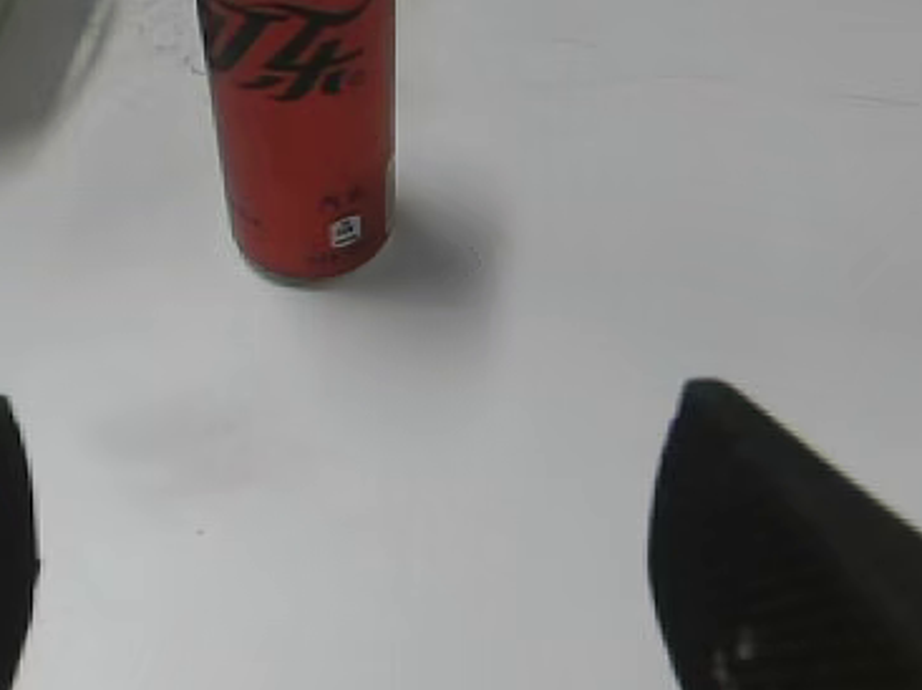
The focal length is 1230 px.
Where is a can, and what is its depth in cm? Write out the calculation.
Position in the image: (288, 49)
Edges: (202, 42), (394, 42)
Size in pixels = 394 − 202 = 192 px
Actual size ≈ 5.6 cm
Depth = focal length × actual size / size in pixels = 1230 × 5.6 / 192 = 35.9 cm
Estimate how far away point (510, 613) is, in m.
0.34
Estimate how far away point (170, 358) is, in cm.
40.5
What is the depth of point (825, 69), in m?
0.48
